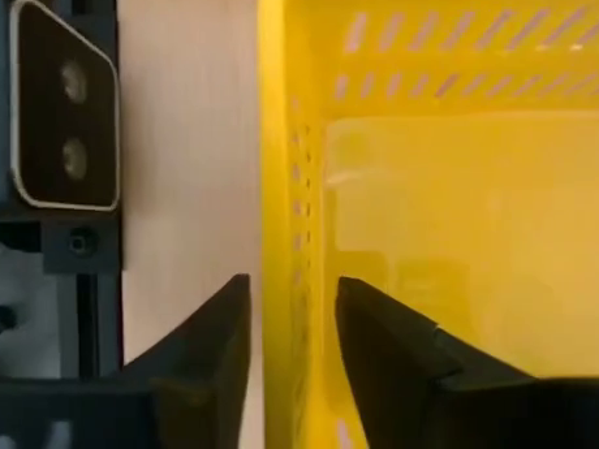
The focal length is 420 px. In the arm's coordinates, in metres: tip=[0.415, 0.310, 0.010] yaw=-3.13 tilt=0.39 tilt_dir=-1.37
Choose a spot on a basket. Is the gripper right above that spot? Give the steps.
Basket: at (472, 116)
Going straight down, the gripper lands at: (298, 289)
Gap right in the image ≈ 0.052 m
Gap up in the image ≈ 0.049 m
Image right, in the arm's axes = (cos(yaw), sin(yaw)) = (cos(-3.13), sin(-3.13)) = (-1.000, -0.012)
Image up, in the arm's axes = (-sin(yaw), cos(yaw)) = (0.012, -1.000)
Move = gap right × image right + gap up × image up = 0.052 × (-1.000, -0.012) + 0.049 × (0.012, -1.000) = (-0.051, -0.050) m
Target = tip + move = (0.415, 0.310) + (-0.051, -0.050) = (0.364, 0.260) m
Distance to move = √((-0.051)² + (-0.050)²) = 0.071 m
Lined up (within 0.02 m)? 0.071 ≥ 0.02, so no
